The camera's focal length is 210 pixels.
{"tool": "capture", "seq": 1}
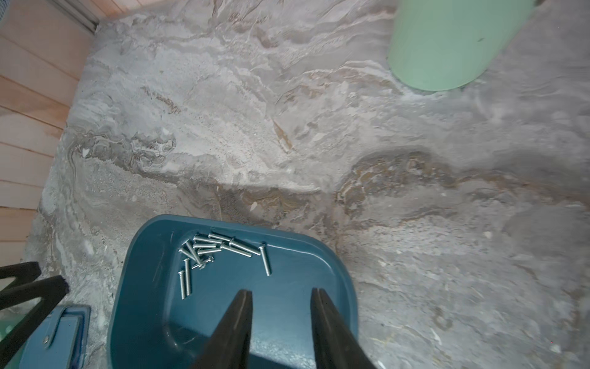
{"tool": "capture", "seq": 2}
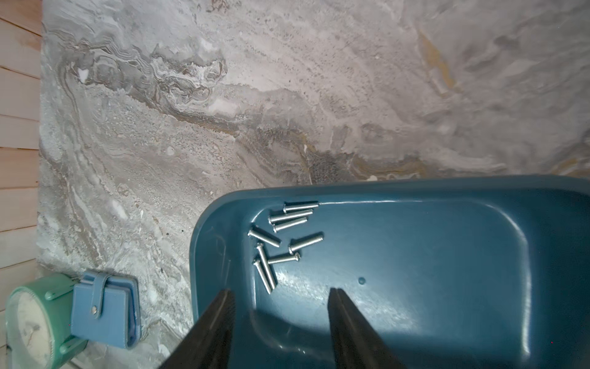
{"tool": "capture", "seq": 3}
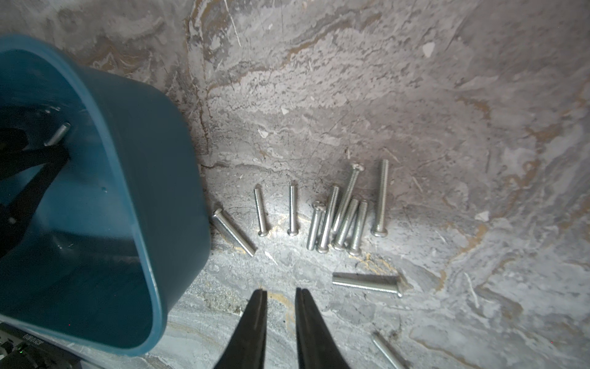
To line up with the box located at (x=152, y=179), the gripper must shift left.
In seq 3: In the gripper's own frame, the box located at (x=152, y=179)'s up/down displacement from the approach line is 1.6 inches up.
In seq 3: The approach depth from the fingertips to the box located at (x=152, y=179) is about 1.4 inches.
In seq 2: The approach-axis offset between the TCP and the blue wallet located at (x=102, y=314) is 4.2 inches.
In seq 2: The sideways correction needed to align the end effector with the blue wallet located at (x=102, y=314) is 9.6 inches to the left.
